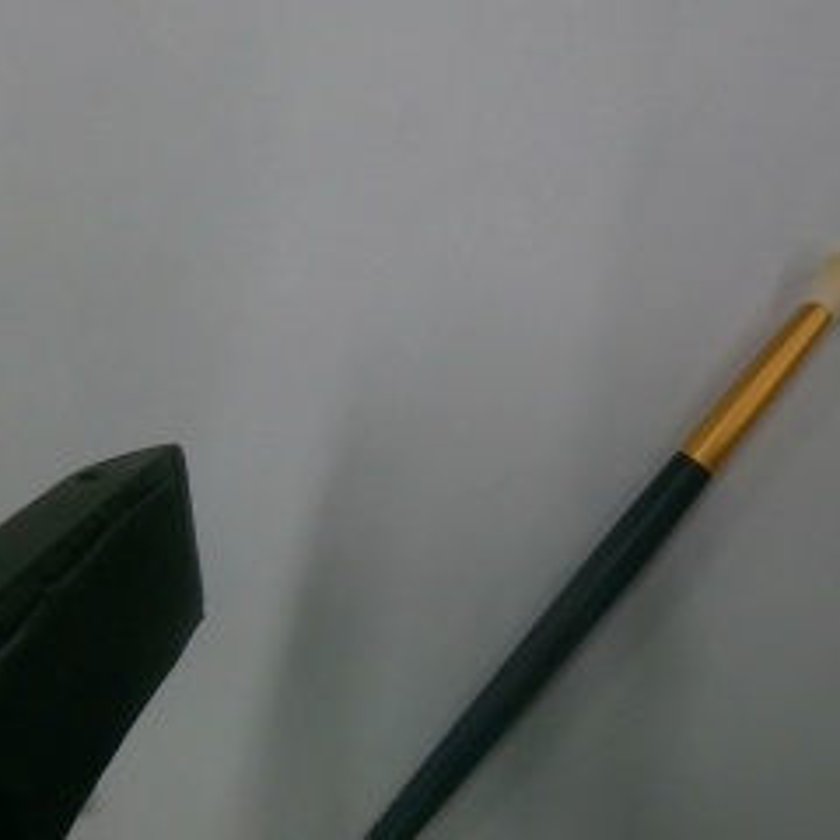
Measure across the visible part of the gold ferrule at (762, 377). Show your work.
Actual span ≈ 3.6 cm
Opposite edges: (698, 460), (819, 305)
Apparent span = √((819 - 698)² + (460 - 305)²) = 197 px
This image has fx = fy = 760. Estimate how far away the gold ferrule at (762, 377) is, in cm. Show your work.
Depth = focal length · actual span / apparent span = 760 · 3.6 / 197 = 13.9 cm
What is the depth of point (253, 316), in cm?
14.2
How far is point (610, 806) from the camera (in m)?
0.125
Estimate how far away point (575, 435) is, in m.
0.137
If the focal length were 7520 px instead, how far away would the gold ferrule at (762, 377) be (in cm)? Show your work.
Depth = focal length · actual span / apparent span = 7520 · 3.6 / 197 = 137.4 cm
